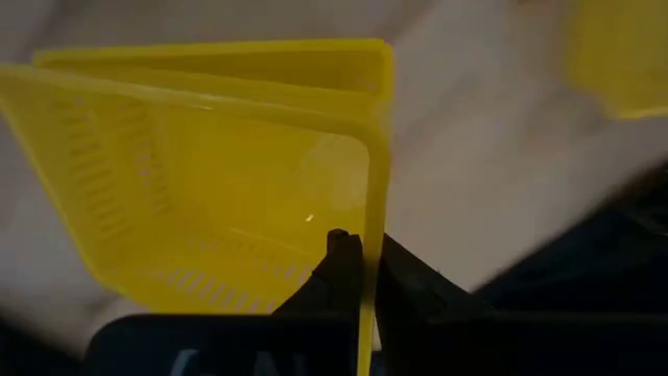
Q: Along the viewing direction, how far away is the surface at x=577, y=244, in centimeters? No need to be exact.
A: roughly 26 centimeters
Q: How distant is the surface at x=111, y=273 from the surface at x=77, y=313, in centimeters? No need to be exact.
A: roughly 14 centimeters
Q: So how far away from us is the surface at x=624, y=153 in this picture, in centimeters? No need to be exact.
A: roughly 25 centimeters
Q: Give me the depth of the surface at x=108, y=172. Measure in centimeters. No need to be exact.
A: roughly 16 centimeters
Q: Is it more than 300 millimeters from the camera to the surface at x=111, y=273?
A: no
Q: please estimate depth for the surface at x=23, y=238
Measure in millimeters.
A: roughly 233 millimeters
